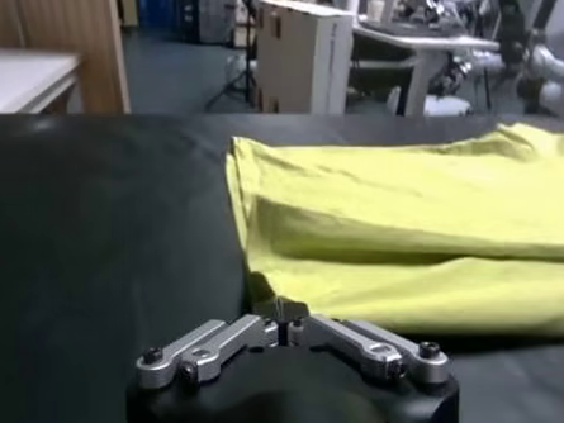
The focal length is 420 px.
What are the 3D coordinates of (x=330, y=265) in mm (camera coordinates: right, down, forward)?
(34, 38, 299)

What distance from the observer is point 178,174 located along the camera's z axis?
0.437 meters

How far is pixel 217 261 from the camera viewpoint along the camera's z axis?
0.313m

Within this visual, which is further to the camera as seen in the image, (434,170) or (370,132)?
(370,132)

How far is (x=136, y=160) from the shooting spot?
1.505 ft

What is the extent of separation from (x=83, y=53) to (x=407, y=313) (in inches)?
42.49

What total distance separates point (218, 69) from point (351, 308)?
4581 mm

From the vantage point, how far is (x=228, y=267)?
12.11 inches

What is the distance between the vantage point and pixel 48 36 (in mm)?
1118

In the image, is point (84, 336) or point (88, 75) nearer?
point (84, 336)

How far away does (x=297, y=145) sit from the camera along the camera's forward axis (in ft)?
1.731

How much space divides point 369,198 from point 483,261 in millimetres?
120

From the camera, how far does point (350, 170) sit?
44.3 centimetres

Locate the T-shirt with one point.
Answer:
(451, 227)

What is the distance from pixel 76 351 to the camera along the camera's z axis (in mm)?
231

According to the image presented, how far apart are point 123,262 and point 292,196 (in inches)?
6.48

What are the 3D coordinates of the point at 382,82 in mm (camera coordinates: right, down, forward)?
(956, -1231, 4029)

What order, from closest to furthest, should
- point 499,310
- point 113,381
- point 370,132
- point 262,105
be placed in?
point 113,381 → point 499,310 → point 370,132 → point 262,105
